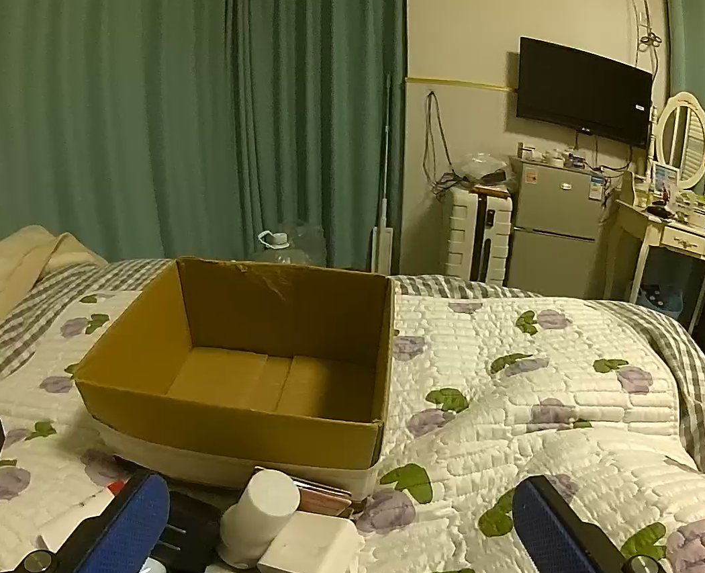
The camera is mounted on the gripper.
How far back from the lens is the white charger block seen at (309, 552)?
0.21 metres
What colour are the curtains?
The curtains are a teal green.
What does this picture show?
An open, empty cardboard box sits on a bed with a floral quilt, with small items in front of it and a curtain, suitcase, fridge and wall-mounted screen behind.
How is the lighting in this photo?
Dim, with a warm yellowish tint.
